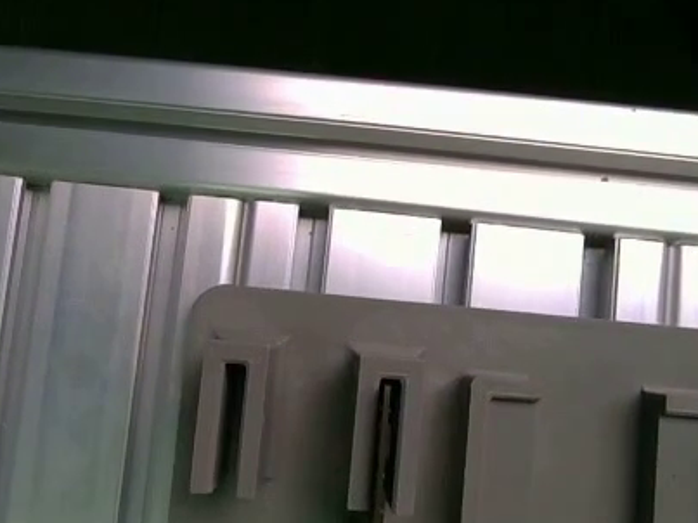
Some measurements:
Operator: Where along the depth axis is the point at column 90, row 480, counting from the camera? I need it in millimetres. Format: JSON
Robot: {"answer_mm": 178}
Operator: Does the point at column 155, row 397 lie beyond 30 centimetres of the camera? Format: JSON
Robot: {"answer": false}
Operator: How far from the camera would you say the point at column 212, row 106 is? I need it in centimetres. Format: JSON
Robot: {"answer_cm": 18.8}
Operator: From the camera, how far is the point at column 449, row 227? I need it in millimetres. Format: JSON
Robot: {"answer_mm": 194}
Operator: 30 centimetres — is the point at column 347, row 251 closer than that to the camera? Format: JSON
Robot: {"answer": true}
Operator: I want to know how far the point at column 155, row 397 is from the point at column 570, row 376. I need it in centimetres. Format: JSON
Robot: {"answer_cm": 11.0}
